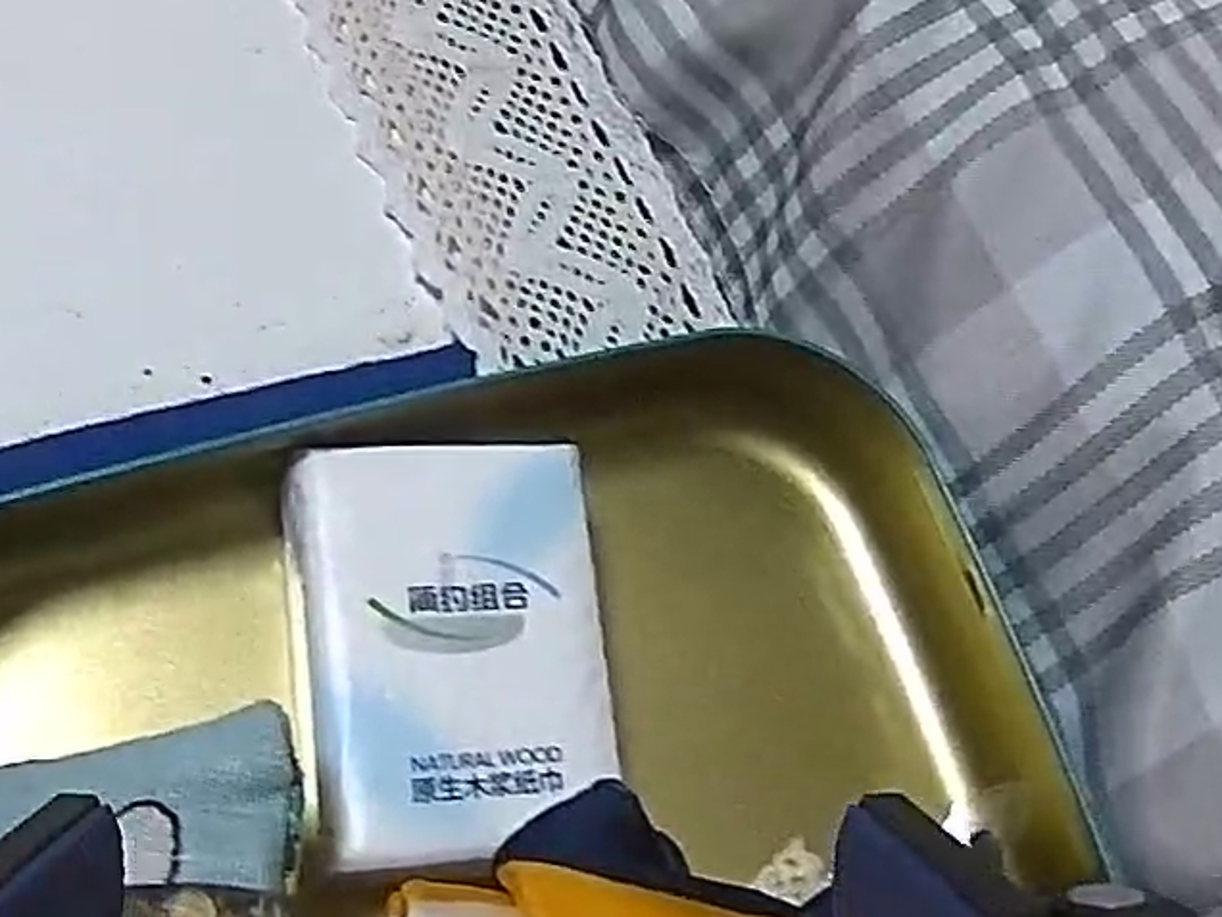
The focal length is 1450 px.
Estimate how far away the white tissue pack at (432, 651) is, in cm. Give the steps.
True size ≈ 4.8 cm
Endpoints: (308, 668), (600, 630)
Size in pixels = sqrt((600 - 308)^2 + (668 - 630)^2) = 294 px
Distance from the camera = focal length * true size / size in pixels = 1450 * 4.8 / 294 = 23.7 cm
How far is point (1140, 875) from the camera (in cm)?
23.3
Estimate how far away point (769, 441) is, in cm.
28.1
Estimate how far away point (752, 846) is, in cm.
25.2
